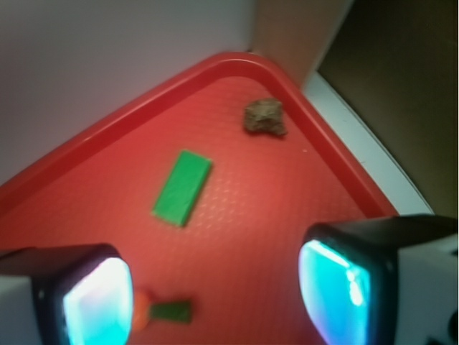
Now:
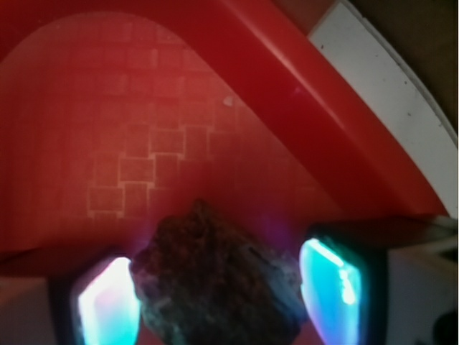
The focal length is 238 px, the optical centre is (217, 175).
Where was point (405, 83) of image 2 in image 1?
[344, 109]
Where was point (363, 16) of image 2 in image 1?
[329, 85]
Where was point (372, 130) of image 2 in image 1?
[313, 113]
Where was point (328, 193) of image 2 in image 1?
[304, 138]
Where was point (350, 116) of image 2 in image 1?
[307, 109]
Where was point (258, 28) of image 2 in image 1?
[285, 86]
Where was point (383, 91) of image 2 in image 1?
[333, 111]
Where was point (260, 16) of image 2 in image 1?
[286, 83]
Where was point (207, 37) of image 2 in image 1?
[271, 88]
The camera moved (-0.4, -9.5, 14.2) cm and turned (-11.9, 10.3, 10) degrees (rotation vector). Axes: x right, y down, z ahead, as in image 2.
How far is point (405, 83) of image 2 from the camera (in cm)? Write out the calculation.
Same point in image 1: (344, 109)
Lens distortion: too large to triangulate
Estimated depth ≈ 8.2 cm
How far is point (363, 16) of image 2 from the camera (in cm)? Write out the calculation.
Same point in image 1: (329, 85)
Lens distortion: too large to triangulate
Estimated depth ≈ 8.1 cm
